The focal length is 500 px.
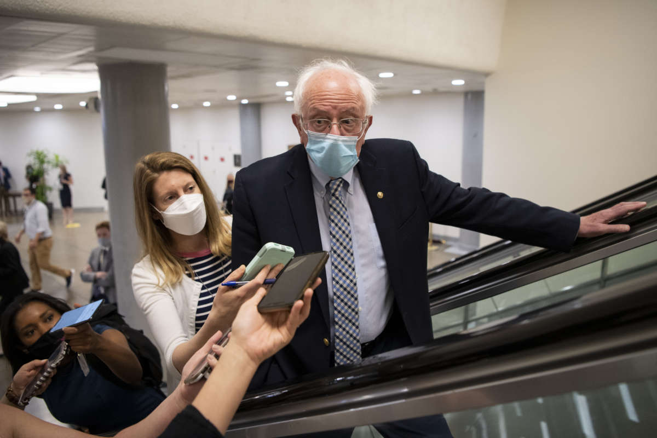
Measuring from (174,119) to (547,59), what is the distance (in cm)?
1627

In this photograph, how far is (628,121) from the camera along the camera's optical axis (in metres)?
5.59

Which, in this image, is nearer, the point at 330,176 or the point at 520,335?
the point at 520,335

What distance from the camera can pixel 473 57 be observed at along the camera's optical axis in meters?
6.42

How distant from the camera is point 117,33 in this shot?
3658 mm

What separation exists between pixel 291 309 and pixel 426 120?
39.4ft

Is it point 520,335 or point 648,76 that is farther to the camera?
point 648,76

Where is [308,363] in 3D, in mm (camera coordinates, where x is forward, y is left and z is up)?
(1883, 75, -541)

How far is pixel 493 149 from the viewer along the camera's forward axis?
23.4 feet

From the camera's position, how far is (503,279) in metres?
2.27

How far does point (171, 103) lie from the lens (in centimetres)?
1574

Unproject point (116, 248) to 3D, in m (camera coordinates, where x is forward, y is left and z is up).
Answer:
(5.77, 2.44, -0.34)

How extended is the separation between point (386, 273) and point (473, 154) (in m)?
10.4

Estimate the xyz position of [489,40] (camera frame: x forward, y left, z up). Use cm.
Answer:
(655, -210, 233)

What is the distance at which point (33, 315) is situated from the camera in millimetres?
2598

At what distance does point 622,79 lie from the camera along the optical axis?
558cm

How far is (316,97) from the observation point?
191 centimetres

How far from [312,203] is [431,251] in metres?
10.4

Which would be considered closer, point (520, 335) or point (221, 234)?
point (520, 335)

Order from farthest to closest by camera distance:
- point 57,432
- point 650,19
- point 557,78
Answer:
point 557,78 → point 650,19 → point 57,432

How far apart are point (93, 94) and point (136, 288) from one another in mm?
10020

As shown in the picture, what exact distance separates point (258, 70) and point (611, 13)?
4274mm

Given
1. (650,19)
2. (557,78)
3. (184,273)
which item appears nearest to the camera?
(184,273)
